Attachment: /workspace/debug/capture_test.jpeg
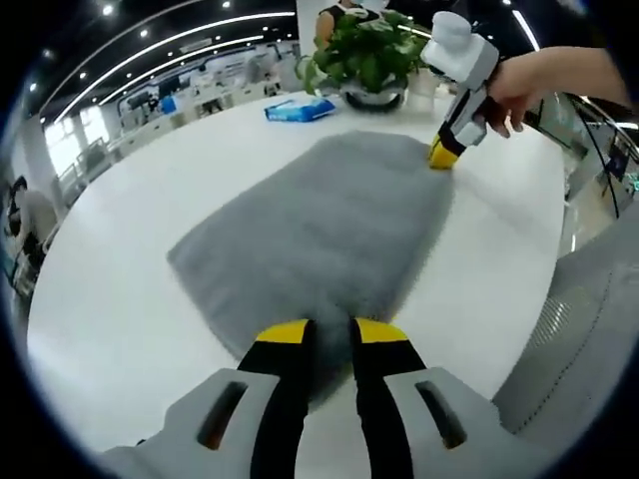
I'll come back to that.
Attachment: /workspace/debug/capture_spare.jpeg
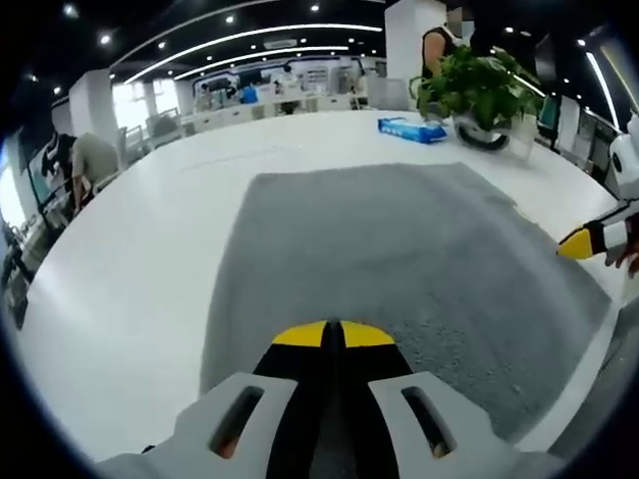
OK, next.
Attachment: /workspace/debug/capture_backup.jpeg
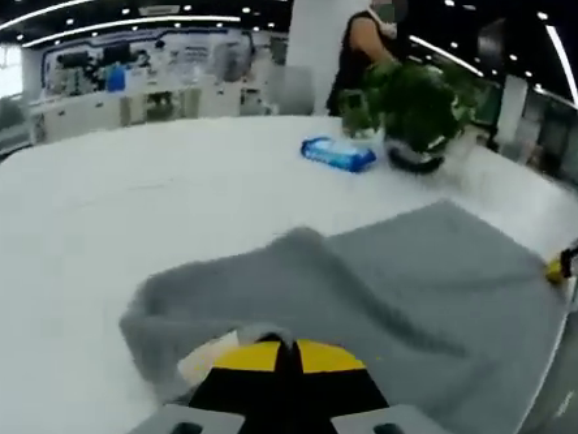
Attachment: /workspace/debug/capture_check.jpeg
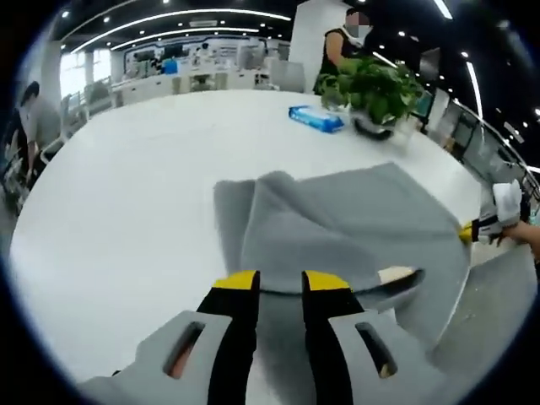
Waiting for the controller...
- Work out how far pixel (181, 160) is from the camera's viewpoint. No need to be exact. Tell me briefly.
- Somewhere near 12 inches.
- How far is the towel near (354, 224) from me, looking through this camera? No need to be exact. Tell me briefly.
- Roughly 9 inches from the viewpoint.
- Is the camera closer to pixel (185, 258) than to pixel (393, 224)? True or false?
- True
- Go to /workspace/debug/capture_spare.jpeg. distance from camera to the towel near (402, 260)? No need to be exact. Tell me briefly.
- 6 inches or so.
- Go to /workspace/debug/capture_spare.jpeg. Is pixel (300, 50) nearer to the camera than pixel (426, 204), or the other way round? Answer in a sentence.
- Pixel (426, 204) sits closer.
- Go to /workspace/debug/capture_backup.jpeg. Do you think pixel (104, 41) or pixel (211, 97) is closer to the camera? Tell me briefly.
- Should be pixel (211, 97).
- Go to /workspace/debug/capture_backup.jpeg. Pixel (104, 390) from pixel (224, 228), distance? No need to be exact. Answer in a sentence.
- I get 10 inches.
